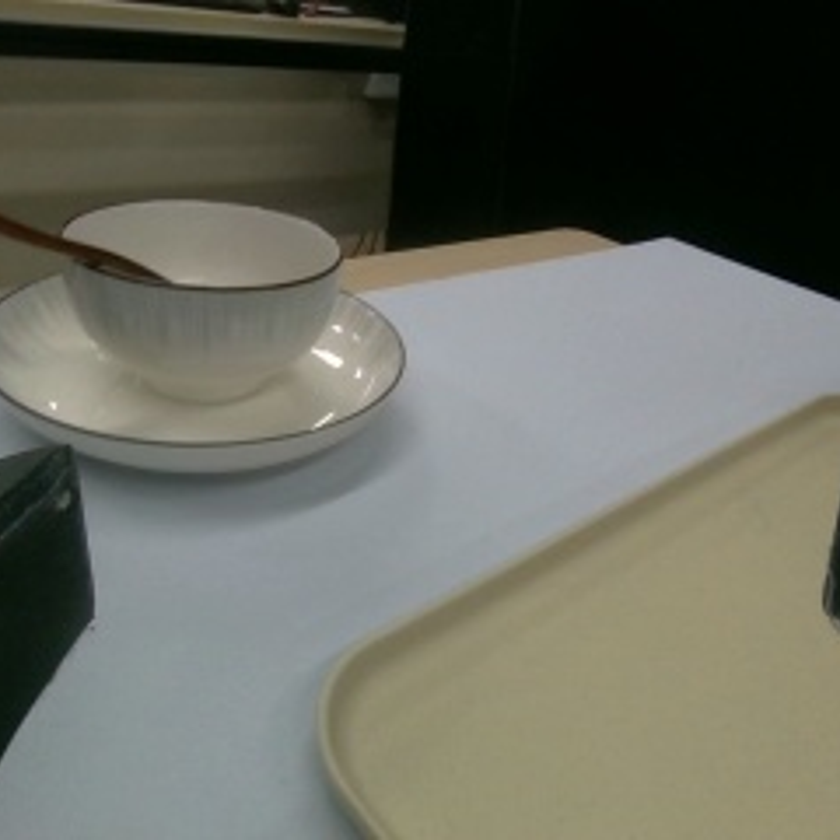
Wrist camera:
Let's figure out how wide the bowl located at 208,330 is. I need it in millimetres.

100 mm.

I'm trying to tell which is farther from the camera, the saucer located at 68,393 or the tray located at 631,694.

The saucer.

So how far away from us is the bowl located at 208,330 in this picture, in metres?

0.277 m.

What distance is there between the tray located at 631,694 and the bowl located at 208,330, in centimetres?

18.6 cm.

